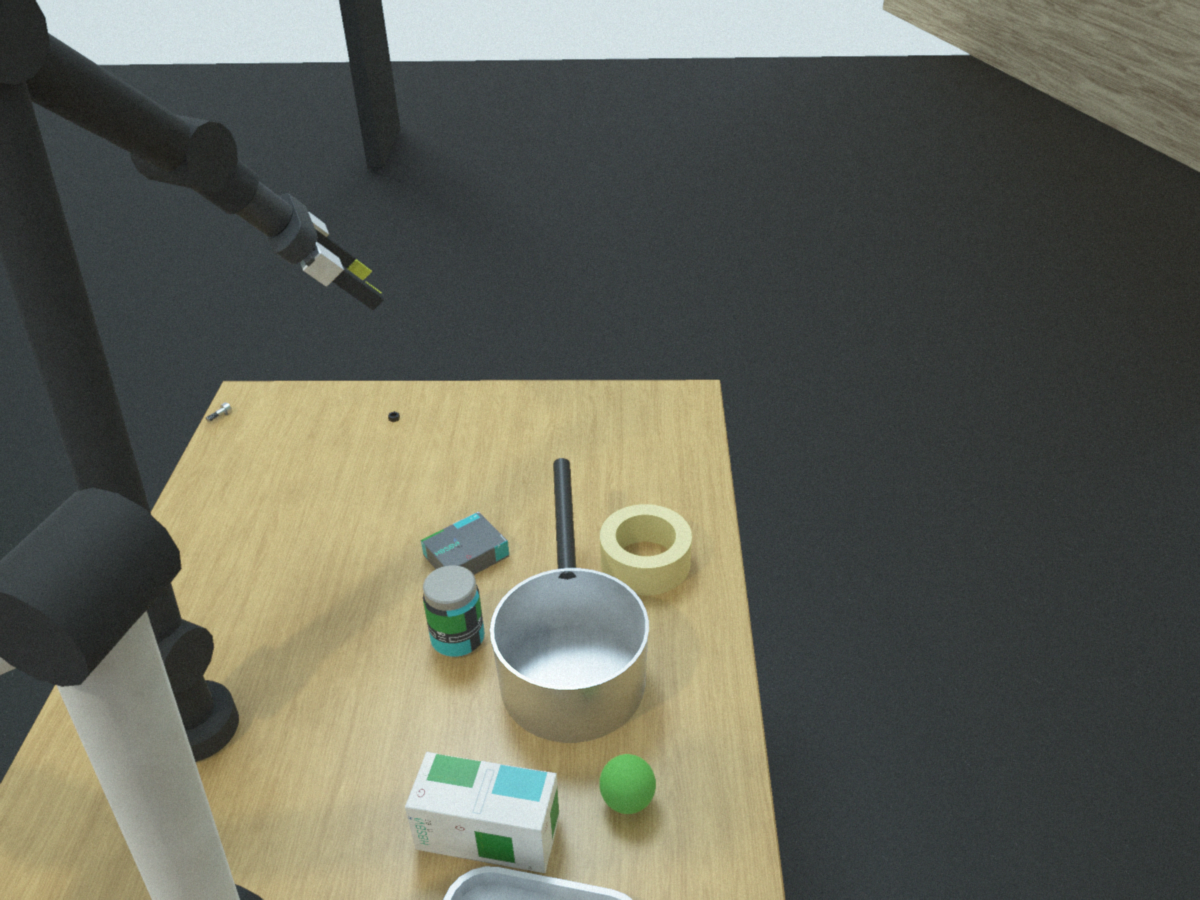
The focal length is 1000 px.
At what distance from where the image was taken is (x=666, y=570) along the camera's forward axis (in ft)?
3.98

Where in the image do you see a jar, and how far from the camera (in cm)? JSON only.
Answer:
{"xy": [453, 611], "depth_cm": 111.4}

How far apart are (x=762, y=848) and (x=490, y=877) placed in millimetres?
264

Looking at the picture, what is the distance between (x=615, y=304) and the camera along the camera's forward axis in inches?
127.78

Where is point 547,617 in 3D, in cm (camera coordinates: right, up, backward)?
(-6.2, -19.7, -117.5)

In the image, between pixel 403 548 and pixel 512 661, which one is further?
pixel 403 548

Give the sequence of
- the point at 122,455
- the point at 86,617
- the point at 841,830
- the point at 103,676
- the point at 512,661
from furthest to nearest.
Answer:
the point at 841,830, the point at 512,661, the point at 122,455, the point at 103,676, the point at 86,617

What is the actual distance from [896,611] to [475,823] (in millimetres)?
1485

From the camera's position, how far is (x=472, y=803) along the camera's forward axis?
36.62 inches

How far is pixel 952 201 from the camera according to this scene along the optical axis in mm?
3799

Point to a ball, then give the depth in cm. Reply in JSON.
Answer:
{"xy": [627, 784], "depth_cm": 97.0}

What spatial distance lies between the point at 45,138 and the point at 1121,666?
4682 mm

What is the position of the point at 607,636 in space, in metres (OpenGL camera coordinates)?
(0.009, -0.220, -1.178)

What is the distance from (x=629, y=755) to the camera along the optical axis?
3.271ft

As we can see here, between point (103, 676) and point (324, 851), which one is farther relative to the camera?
point (324, 851)

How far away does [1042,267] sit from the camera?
338.6 centimetres

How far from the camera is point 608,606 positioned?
1.16m

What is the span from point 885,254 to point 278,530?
2.69 meters

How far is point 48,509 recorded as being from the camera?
8.232 feet
